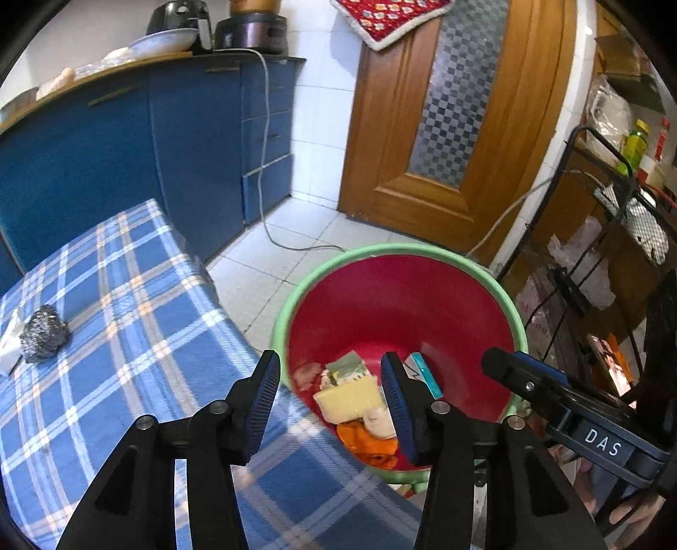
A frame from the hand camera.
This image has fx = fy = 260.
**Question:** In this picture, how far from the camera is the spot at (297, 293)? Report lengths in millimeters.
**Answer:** about 241 mm

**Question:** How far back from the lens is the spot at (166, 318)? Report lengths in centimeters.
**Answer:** about 17.6 cm

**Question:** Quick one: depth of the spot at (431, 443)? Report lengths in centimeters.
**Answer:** about 6.3 cm

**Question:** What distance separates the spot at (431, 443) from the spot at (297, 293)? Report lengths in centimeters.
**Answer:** about 19.3 cm

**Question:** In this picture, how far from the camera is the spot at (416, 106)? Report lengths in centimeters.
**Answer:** about 81.8 cm

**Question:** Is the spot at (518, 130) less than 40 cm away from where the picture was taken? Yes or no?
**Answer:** no

